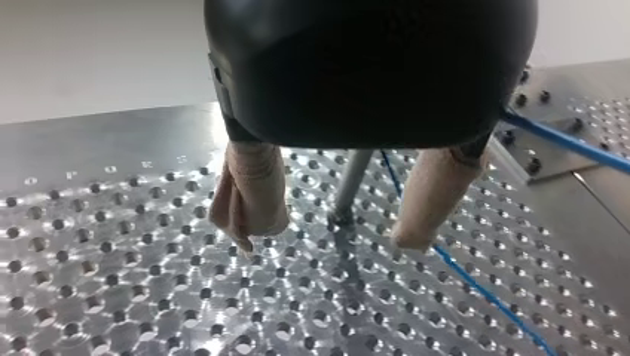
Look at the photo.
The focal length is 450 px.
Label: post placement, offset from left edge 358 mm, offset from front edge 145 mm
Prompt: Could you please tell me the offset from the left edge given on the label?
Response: The label gives an offset of 358 mm from the left edge.

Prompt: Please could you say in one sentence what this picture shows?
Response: The picture shows a black two-fingered gripper with beige wrapped fingertips above a perforated metal table, with a metal post and a blue cable nearby.

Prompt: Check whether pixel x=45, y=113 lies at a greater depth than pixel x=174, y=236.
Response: Yes

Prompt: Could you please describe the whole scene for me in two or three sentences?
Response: A black gripper with two fingers wrapped in beige, fabric-like material hangs over a shiny metal surface full of holes. A thin metal post stands between the fingers, and a blue cable runs across the surface behind them. A plate with dark bolts is at the upper right, and a plain pale wall is in the background.

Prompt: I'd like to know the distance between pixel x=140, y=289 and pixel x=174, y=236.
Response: 1.3in

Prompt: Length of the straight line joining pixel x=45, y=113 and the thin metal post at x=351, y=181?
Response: 7.7in

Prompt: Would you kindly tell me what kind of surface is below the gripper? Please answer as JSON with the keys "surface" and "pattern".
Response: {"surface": "shiny metal tabletop", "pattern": "many round holes"}

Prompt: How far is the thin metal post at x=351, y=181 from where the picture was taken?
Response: 9.8in

